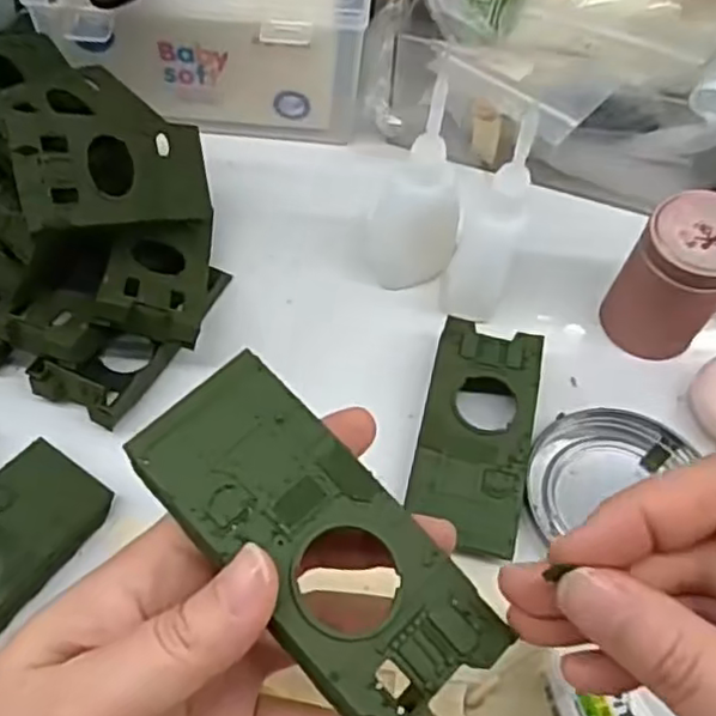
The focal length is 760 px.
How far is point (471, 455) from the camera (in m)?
0.318
